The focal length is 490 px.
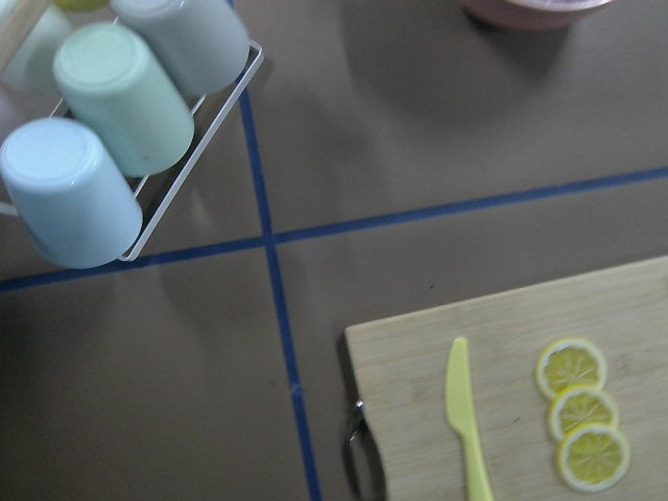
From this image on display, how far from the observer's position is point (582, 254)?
43.5cm

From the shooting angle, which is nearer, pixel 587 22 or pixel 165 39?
pixel 165 39

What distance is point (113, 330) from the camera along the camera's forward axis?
42.8 centimetres

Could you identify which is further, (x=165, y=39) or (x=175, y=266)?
(x=175, y=266)

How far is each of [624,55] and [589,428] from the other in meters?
0.34

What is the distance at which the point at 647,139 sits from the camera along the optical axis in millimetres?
444

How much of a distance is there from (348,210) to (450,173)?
0.10 m

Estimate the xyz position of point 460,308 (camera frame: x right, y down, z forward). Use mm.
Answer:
(109, 48, 420)

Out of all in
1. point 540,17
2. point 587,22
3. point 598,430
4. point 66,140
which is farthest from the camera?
point 587,22

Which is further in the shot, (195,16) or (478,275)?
(478,275)

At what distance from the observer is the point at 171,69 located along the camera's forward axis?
0.33 metres

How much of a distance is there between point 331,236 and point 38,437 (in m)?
0.31

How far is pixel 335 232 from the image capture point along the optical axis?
17.20 inches

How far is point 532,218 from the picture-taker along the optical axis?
1.438 feet

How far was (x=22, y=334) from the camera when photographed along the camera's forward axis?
1.400ft

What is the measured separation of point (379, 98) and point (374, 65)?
3.2 cm

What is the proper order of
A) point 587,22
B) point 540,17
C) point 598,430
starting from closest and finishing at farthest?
point 540,17 → point 598,430 → point 587,22

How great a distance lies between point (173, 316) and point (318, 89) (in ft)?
0.80

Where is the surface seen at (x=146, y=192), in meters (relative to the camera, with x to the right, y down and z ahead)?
(-0.170, -0.055, 0.439)

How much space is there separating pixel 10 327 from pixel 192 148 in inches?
8.85

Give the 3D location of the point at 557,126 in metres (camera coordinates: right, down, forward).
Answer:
(0.205, -0.116, 0.446)

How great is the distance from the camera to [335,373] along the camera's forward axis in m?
0.43

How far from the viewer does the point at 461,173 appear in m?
0.44
